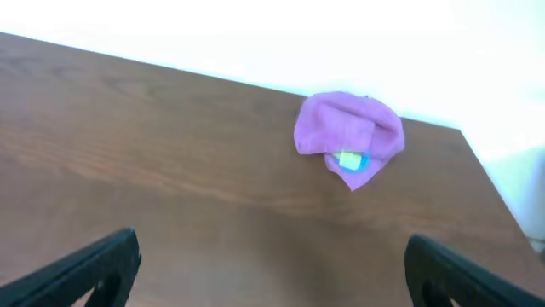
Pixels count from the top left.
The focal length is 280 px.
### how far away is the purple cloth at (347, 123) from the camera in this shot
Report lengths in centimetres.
Approximately 53.7 centimetres.

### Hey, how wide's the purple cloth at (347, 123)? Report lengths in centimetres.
About 21.7 centimetres.

